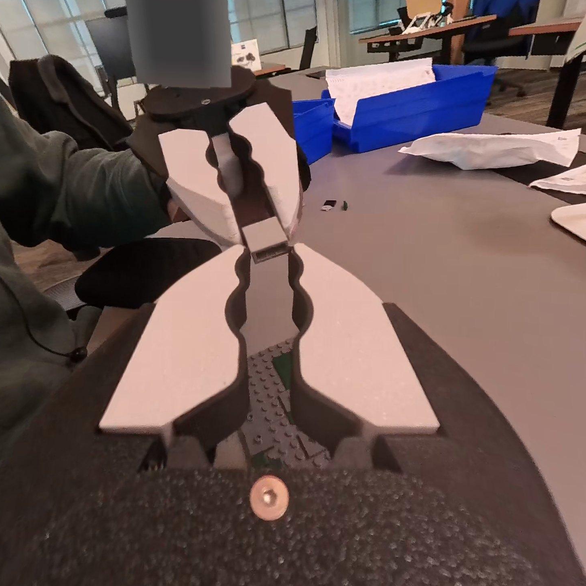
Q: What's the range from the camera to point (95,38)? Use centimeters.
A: Roughly 380.6 cm.
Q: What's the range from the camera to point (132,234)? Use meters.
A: Roughly 0.375 m.
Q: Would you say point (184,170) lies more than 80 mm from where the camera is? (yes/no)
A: Yes.
